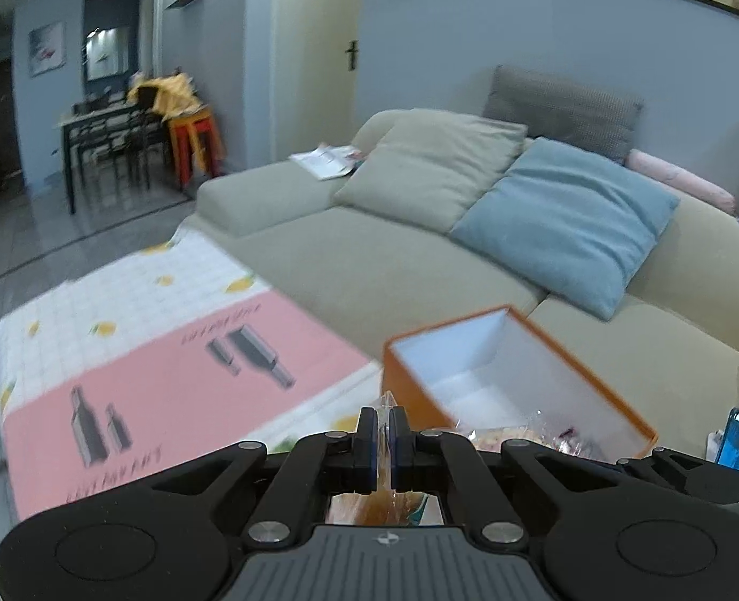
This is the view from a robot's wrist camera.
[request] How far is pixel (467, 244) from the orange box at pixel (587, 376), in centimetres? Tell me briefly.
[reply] ~55.4 cm
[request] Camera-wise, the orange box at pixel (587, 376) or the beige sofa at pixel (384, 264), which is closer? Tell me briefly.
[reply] The nearer one is the orange box.
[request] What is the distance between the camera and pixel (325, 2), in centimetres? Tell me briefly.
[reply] 226.8 cm, roughly.
